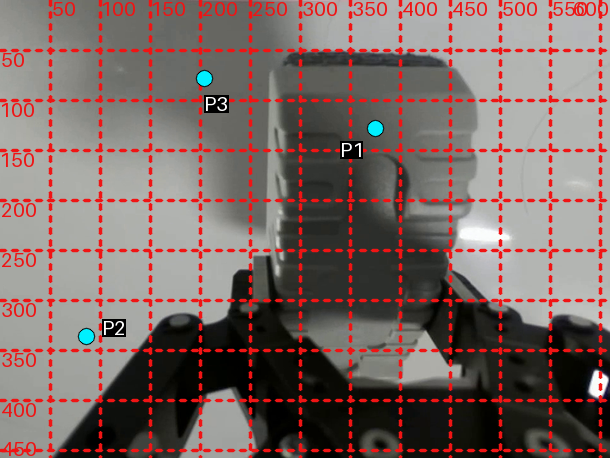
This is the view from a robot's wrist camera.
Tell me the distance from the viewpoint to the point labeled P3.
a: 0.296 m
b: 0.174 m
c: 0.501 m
a

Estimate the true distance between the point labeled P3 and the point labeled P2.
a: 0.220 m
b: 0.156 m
a

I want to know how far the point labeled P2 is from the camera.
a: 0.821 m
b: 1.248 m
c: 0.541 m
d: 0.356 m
d

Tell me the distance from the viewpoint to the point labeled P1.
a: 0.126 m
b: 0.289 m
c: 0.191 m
a

